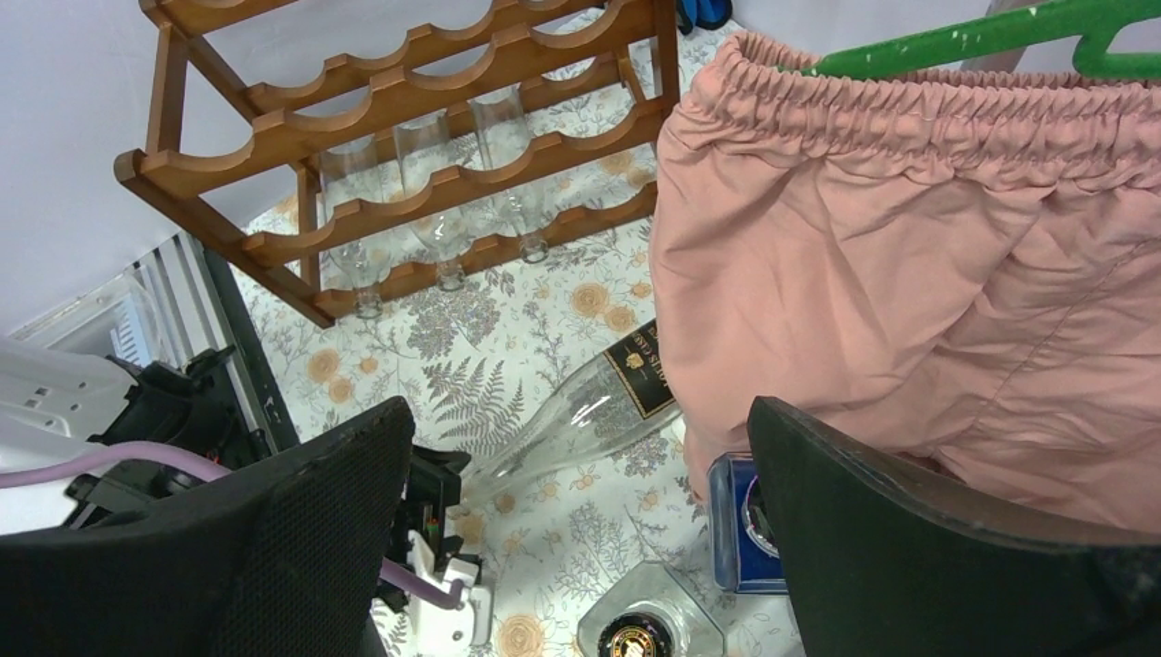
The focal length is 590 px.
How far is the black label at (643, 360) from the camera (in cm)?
50.8
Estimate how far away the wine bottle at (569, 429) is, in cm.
58.2
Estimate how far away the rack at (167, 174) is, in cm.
46.2
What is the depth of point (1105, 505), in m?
0.36
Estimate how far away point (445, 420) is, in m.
0.60
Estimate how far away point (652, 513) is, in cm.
53.0
